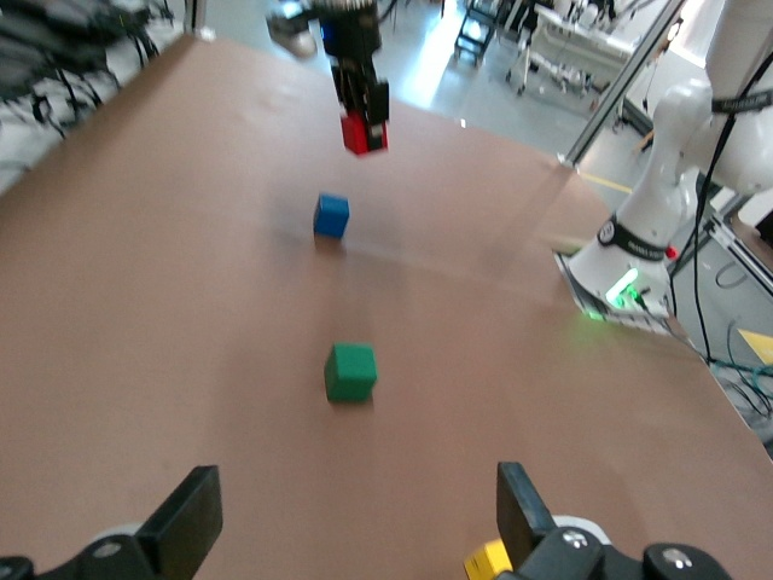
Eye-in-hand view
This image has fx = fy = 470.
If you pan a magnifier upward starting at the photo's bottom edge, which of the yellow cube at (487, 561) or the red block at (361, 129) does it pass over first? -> The yellow cube.
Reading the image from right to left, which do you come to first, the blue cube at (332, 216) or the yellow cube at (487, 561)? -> The yellow cube.
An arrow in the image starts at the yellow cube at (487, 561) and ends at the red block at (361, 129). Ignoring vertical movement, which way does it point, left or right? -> Left.
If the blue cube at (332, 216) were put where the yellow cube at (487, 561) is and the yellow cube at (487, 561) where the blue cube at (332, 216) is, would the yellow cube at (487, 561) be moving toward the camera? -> No.
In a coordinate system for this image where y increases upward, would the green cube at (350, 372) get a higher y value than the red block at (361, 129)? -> No.
